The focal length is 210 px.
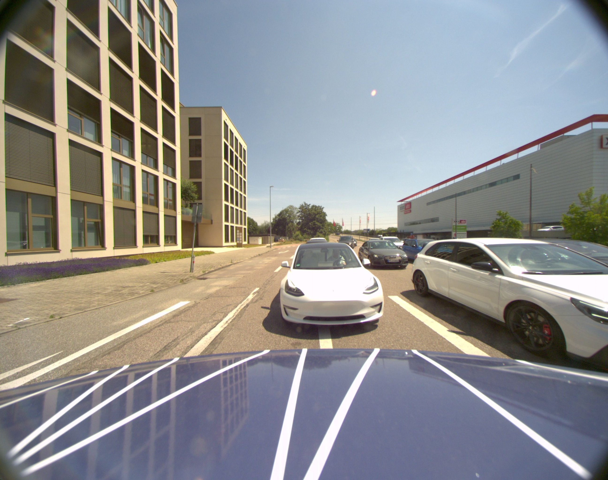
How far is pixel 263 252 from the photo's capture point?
26814mm

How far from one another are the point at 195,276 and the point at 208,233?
1070 inches

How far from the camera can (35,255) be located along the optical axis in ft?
35.8

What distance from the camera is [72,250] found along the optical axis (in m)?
12.7

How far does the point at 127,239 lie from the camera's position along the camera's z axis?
16.7m

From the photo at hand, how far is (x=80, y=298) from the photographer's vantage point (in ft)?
21.5

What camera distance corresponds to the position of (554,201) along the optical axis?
2293 inches

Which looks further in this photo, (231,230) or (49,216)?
(231,230)

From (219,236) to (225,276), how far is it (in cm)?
2680

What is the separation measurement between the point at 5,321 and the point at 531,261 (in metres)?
11.2

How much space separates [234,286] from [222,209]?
29.8 metres

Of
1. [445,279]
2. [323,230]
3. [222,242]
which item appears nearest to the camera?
[445,279]

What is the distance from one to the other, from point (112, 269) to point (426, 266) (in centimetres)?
1382

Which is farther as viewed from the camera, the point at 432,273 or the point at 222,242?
the point at 222,242

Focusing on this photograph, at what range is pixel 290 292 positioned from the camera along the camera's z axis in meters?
3.72

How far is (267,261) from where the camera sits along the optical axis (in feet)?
53.4

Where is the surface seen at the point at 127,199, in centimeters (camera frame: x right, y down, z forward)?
(-1419, -340, 1701)

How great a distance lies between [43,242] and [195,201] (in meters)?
23.1

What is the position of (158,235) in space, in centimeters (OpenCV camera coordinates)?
(-1373, -62, 2000)

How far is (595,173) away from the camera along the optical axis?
5041 cm

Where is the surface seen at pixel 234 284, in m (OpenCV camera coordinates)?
(-2.82, 1.68, 8.52)

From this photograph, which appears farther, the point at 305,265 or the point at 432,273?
the point at 305,265

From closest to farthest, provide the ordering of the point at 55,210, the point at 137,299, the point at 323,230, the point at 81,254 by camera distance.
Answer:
1. the point at 137,299
2. the point at 55,210
3. the point at 81,254
4. the point at 323,230
